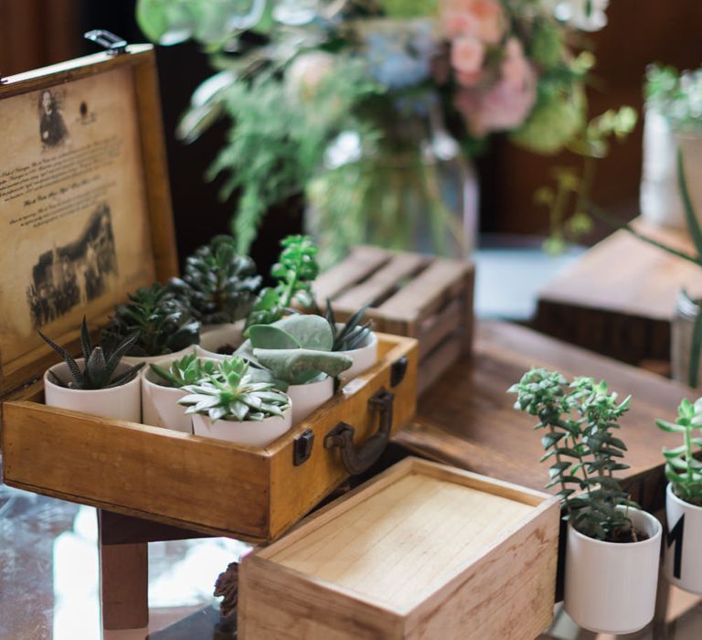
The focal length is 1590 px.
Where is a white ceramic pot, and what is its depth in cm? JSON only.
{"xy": [613, 579], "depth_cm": 101.1}
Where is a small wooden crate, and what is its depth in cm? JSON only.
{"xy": [409, 562], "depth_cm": 97.7}
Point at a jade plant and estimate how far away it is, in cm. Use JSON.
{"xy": [580, 449], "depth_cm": 102.4}
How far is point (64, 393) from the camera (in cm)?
102.9
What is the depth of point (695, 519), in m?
1.047
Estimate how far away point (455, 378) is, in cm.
133.5
